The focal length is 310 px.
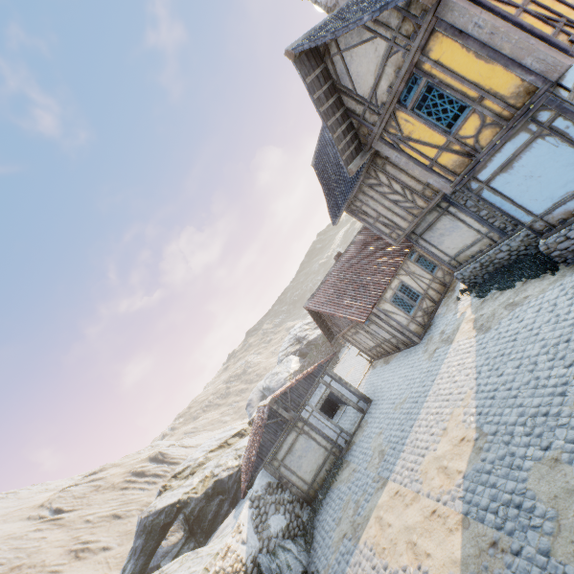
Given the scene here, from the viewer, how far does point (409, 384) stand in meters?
13.6

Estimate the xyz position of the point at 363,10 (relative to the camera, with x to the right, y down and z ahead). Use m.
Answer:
(1.86, -6.68, 7.49)

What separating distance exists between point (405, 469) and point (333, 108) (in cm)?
1165

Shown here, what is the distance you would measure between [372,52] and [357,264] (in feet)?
38.9

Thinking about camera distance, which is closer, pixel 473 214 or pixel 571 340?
pixel 571 340

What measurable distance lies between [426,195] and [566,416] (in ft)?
26.8

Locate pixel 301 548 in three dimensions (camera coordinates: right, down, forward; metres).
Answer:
(0.59, 10.46, 12.08)

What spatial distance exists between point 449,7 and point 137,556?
32.6 m

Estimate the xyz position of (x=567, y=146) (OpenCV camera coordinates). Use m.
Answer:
(6.61, -3.31, 7.20)

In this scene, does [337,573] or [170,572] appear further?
[170,572]

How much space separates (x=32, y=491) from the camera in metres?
62.0

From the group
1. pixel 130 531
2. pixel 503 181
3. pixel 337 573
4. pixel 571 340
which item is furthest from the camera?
pixel 130 531

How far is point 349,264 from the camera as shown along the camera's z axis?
19395 millimetres

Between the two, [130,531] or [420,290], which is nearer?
[420,290]

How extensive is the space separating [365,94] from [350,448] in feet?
48.8

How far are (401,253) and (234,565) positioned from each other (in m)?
16.1

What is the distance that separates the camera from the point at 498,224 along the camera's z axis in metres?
11.3

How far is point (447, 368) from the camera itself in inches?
455

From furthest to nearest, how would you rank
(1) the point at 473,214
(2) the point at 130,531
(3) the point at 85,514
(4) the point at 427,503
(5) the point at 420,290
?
1. (3) the point at 85,514
2. (2) the point at 130,531
3. (5) the point at 420,290
4. (1) the point at 473,214
5. (4) the point at 427,503

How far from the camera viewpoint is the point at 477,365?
32.5 feet

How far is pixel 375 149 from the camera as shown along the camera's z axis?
36.8 ft

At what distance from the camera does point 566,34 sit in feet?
21.8

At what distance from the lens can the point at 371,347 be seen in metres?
19.5
